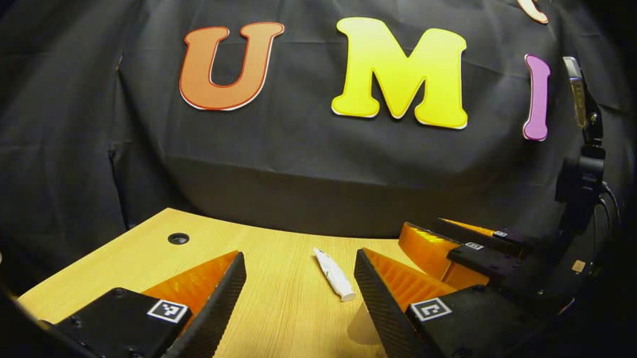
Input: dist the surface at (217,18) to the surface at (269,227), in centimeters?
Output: 74
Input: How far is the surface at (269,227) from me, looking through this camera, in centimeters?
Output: 64
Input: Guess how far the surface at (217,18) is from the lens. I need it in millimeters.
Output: 478
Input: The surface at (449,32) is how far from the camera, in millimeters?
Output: 420
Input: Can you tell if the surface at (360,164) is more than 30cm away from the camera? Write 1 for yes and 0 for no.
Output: 1
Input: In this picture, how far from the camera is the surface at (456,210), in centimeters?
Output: 57
